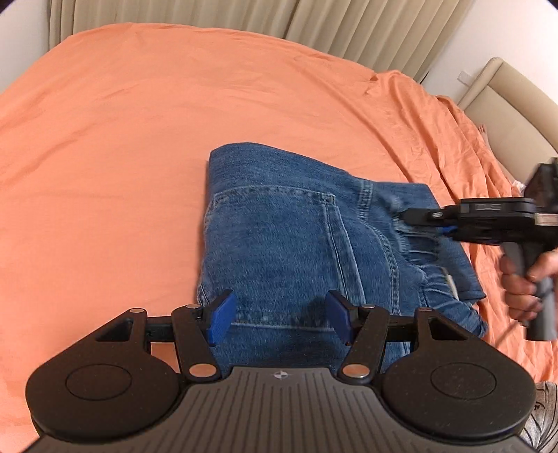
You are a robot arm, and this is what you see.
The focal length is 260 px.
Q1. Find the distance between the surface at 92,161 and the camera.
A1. ~225 millimeters

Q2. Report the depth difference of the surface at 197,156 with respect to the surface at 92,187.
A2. ~71 millimeters

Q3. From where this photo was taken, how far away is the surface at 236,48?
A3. ~575 millimeters

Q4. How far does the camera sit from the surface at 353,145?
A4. ~424 millimeters

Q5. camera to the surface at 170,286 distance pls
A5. ~184 millimeters

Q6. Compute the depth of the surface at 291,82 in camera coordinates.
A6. ~514 millimeters

